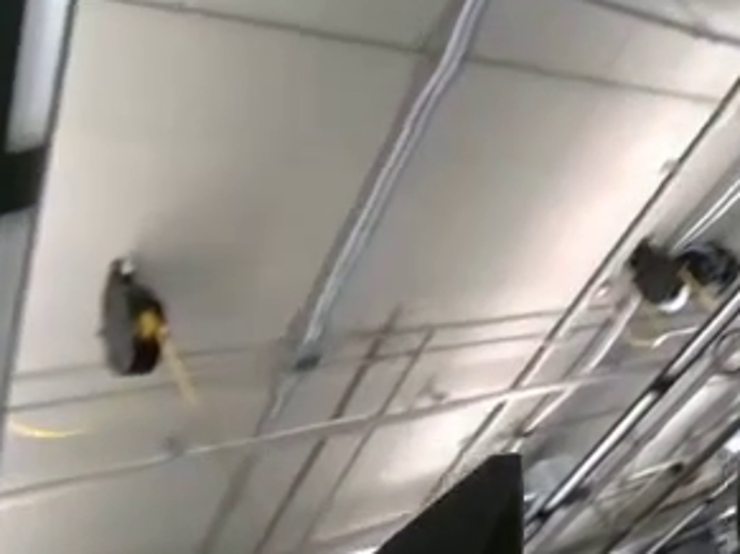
**Question:** quick q: the spot at (245,64) under 1 metre from the cam?
**Answer:** No.

**Question:** Distance, the spot at (667,209) to the spot at (245,64)? [metres]
**Answer:** 1.89

**Question:** what depth is the spot at (75,156) at
[metres]
**Answer:** 2.22

**Question:** Out of the spot at (682,143) and the spot at (392,8), which is closer in?
**Answer:** spot at (392,8)

**Question:** Depth of the spot at (288,537) from the viewer? [metres]
**Answer:** 4.01

